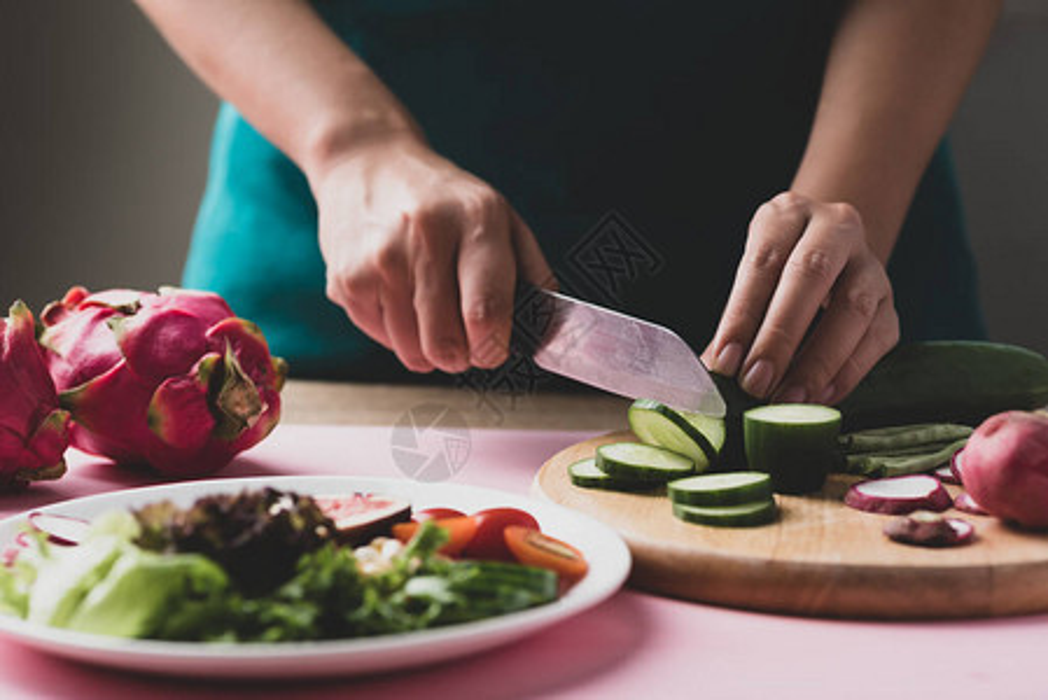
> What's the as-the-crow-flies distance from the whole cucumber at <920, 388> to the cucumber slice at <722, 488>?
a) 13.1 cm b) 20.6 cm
b)
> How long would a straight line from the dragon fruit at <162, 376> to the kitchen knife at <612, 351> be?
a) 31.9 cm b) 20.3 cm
b)
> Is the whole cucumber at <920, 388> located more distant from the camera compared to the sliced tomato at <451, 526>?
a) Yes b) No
a)
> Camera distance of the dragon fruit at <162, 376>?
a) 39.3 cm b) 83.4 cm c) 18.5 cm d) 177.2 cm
b)
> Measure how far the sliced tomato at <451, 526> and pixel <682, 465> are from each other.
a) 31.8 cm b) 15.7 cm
b)
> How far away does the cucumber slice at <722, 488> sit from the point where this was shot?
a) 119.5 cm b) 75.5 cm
b)
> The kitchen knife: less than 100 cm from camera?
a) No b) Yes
b)
